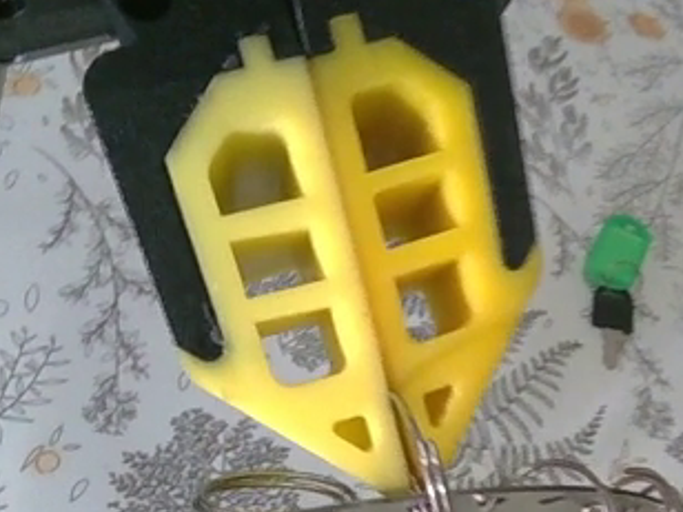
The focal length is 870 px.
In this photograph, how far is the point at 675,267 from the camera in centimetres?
37.3

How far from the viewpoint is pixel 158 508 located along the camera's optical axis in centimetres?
28.2

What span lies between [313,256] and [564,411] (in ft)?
0.768

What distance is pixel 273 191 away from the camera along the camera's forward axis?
12.1 cm

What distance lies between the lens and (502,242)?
0.394 ft

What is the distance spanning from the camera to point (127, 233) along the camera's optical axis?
1.130 ft

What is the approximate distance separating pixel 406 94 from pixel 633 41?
0.391m

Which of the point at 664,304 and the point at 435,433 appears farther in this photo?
the point at 664,304

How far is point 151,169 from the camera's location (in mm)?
110

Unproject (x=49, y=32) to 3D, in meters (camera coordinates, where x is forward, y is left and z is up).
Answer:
(0.127, 0.040, 0.031)

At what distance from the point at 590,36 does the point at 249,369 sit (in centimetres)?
39.8

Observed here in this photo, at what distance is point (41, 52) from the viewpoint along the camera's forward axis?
133mm

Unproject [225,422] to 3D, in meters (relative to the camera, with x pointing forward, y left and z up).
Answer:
(0.302, 0.040, -0.058)

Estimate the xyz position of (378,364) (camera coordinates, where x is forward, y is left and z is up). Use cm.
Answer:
(11.7, -0.5, -1.5)

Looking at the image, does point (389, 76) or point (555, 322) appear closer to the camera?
point (389, 76)

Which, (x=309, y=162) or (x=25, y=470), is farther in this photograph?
(x=25, y=470)

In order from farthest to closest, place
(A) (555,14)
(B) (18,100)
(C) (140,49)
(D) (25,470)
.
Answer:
(A) (555,14), (B) (18,100), (D) (25,470), (C) (140,49)

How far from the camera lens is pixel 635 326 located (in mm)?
351

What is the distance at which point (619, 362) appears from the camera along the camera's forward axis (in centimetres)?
34.0

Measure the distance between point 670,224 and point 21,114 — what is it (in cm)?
28.5

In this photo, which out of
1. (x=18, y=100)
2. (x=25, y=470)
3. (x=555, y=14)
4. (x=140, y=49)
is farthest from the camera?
(x=555, y=14)

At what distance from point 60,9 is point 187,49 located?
23mm

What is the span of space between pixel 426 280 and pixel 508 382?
0.704 ft
